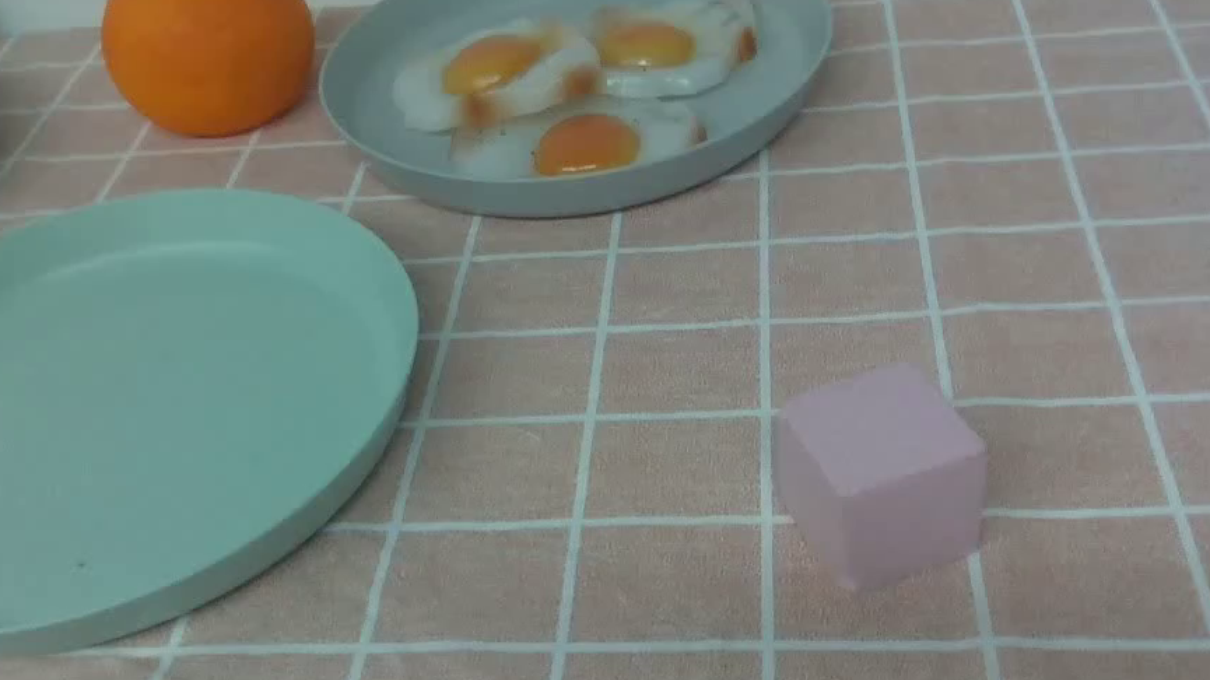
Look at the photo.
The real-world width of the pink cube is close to 5.0cm.
